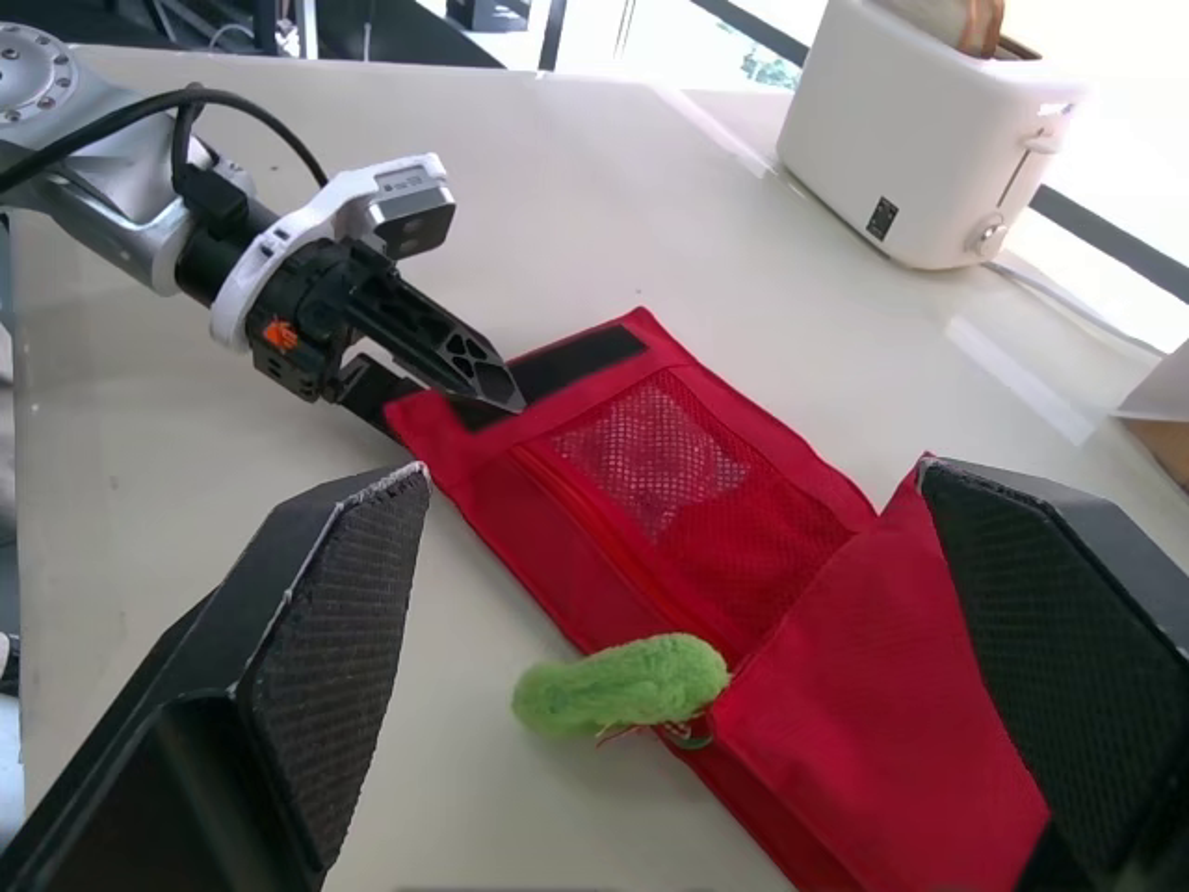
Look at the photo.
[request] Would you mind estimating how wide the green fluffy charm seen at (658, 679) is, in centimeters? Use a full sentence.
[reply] Measured across, the green fluffy charm seen at (658, 679) comes to 2.6 centimeters.
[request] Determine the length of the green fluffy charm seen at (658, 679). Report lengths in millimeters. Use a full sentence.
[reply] Taking its longest dimension, the green fluffy charm seen at (658, 679) measures about 74 millimeters.
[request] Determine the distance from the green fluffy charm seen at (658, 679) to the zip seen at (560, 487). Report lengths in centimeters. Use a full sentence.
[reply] The green fluffy charm seen at (658, 679) and the zip seen at (560, 487) sit about 11.3 centimeters from each other.
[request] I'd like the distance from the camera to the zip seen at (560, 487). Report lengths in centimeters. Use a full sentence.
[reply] The estimated depth of the zip seen at (560, 487) from the camera is 32.0 centimeters.
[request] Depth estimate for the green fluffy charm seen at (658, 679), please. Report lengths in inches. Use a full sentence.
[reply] The green fluffy charm seen at (658, 679) lies at roughly 9.0 inches from the camera.
